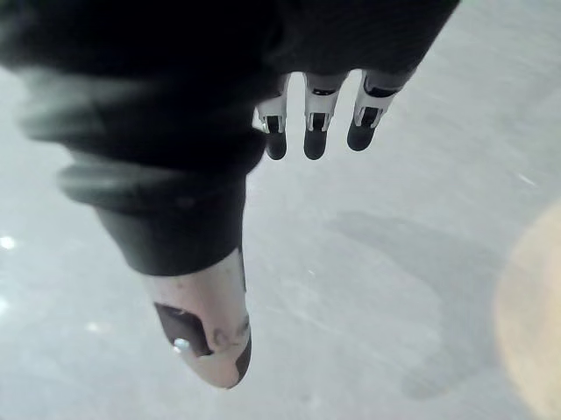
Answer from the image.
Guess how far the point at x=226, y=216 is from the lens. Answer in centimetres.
5.4 cm
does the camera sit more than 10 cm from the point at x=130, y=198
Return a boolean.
false
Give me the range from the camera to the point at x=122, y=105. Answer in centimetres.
3.7 cm
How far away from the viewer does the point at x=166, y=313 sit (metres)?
0.066 m
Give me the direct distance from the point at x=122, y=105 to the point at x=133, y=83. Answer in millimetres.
4 mm
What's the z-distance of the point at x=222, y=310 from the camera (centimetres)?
7.0 cm
